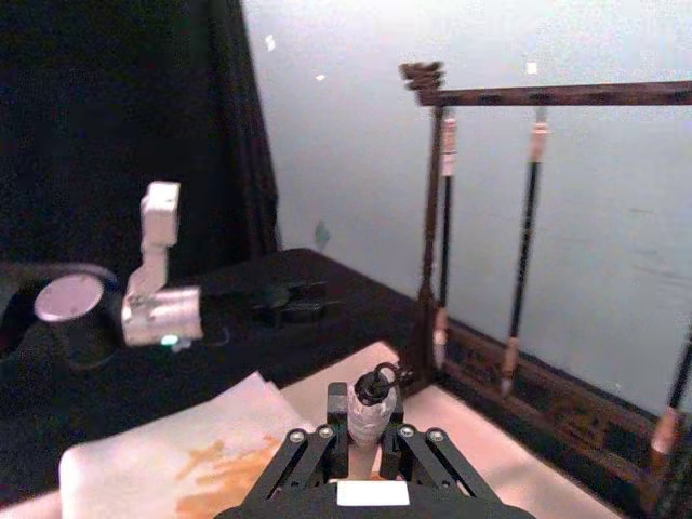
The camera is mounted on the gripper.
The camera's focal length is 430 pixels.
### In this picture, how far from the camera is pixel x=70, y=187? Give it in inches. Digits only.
32

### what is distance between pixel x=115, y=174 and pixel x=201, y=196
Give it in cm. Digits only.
19

